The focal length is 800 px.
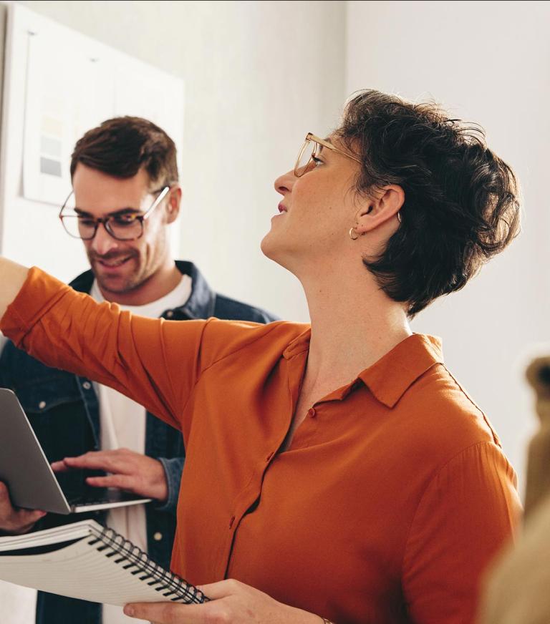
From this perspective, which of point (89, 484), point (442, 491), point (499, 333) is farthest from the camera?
point (499, 333)

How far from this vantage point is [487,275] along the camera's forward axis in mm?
3039

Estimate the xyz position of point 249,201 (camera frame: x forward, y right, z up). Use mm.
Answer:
(2938, -94, 407)

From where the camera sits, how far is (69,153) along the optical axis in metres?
2.21

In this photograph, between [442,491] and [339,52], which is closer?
[442,491]

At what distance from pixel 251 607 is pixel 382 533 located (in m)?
0.20

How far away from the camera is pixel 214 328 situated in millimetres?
1390

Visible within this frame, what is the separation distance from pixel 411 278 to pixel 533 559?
3.28 ft

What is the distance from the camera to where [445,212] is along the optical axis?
1.24 metres

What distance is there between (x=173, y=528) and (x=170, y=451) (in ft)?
0.53

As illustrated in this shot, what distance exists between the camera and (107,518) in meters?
1.62

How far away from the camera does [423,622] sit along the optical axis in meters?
1.03

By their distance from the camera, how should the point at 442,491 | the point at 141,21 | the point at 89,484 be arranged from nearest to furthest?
the point at 442,491 < the point at 89,484 < the point at 141,21

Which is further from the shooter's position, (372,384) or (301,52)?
(301,52)

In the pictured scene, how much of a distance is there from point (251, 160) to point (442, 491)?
6.87 feet

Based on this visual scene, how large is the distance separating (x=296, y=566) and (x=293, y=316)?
2.06 m

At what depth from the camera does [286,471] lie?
1.15 metres

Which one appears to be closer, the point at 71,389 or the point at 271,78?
the point at 71,389

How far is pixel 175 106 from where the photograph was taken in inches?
102

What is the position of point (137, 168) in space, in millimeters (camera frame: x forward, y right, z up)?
(1835, -315, 330)

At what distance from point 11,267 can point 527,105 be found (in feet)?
7.37

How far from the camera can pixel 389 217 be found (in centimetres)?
126

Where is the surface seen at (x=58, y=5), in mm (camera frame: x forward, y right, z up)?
(2256, -612, 867)
